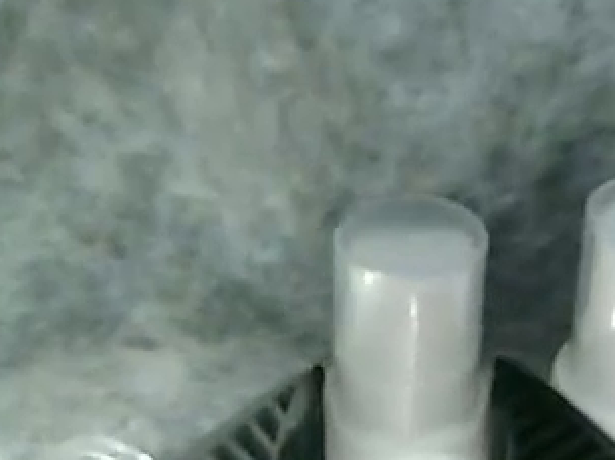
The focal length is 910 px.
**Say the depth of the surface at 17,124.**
Approximately 4.0 in.

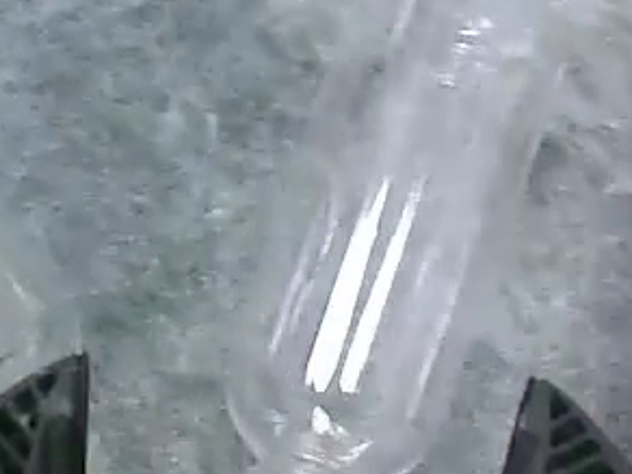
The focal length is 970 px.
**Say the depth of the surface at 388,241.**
Approximately 8.6 in.

